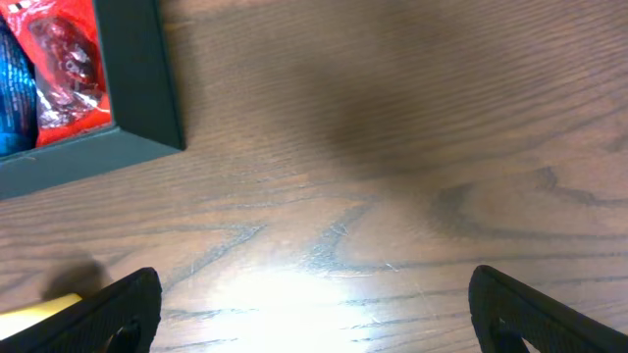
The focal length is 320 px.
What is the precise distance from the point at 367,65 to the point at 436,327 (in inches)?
8.02

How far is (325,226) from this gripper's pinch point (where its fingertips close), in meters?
0.148

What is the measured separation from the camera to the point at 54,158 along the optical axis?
0.654 feet

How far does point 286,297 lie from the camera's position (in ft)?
0.786

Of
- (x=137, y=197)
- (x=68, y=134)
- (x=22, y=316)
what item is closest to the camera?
(x=22, y=316)

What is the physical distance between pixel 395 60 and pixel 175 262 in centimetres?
23.6

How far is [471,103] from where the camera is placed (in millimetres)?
241

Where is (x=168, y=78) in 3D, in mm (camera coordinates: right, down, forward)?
(-119, -80, 264)

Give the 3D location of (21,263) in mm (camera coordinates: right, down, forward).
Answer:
(-241, 73, 262)

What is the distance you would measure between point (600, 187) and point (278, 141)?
23.8 centimetres

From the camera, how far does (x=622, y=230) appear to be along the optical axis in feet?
0.728

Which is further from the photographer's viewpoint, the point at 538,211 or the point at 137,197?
the point at 137,197

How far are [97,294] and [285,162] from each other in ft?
0.596

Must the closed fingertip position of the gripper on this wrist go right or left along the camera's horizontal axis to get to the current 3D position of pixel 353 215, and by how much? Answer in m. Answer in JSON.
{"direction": "right", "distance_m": 0.032}

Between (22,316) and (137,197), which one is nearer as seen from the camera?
(22,316)

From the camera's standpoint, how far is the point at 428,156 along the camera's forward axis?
0.240 meters

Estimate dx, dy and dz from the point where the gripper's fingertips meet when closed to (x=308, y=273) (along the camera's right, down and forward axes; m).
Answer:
(-0.002, 0.039, 0.145)

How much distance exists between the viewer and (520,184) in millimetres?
232

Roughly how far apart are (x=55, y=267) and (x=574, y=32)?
1.474ft

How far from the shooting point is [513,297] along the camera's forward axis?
0.247 feet

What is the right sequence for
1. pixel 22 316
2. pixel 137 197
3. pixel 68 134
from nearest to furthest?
pixel 22 316 → pixel 68 134 → pixel 137 197

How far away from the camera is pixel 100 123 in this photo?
0.228 m

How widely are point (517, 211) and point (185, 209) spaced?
251mm

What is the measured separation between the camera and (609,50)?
0.235 meters

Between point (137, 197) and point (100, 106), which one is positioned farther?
point (137, 197)

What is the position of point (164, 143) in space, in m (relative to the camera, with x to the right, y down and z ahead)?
(-0.106, -0.023, 0.230)

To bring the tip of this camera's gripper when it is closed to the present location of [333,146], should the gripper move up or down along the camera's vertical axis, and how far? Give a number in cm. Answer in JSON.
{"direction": "up", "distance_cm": 5.7}
